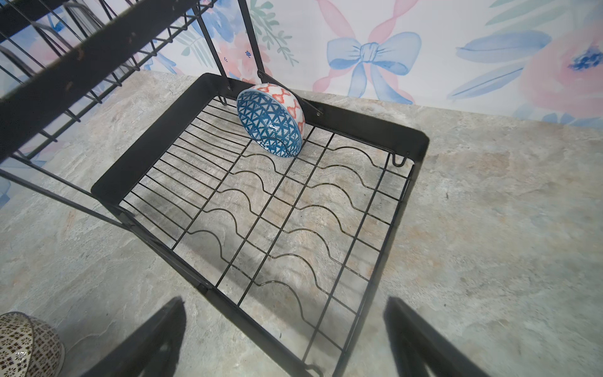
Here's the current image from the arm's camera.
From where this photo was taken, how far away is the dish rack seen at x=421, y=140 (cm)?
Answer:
26.5 centimeters
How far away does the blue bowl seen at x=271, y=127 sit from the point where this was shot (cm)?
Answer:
36.4 centimeters
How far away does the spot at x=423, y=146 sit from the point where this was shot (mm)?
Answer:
261 millimeters
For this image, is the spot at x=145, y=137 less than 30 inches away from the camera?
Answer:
yes
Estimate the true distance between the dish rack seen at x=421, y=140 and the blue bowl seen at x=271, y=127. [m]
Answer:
0.223 meters
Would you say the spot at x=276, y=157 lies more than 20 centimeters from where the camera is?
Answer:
yes
